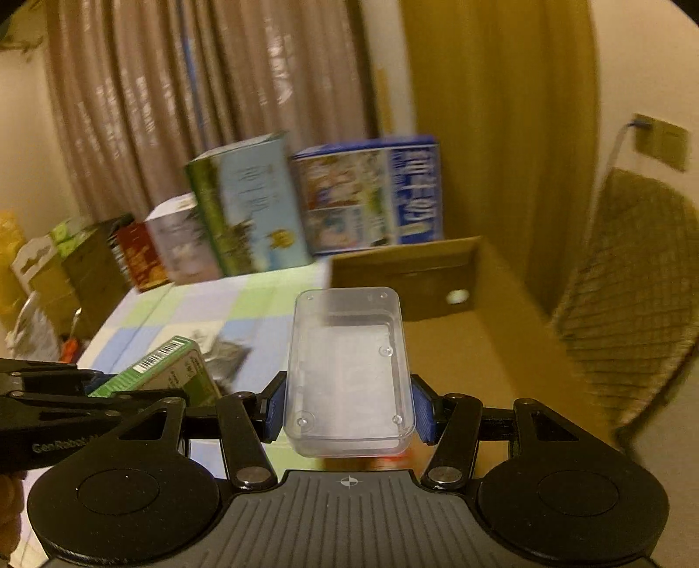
**How far is the green box at pixel (168, 367) to the spot at pixel (357, 83)? No need to be exact.**
55 in

**Camera distance of the spot at pixel (624, 237)? No need to be exact.**
20 in

**What's the camera's distance to the spot at pixel (357, 83)? No need to be exact.**
47 in

**How do the green box at pixel (168, 367) and the spot at pixel (524, 406) compare, which is closer to the camera?**
the spot at pixel (524, 406)

**Distance of the spot at pixel (416, 163) relative to the spot at pixel (320, 308)? No need to be exact.**
20 in

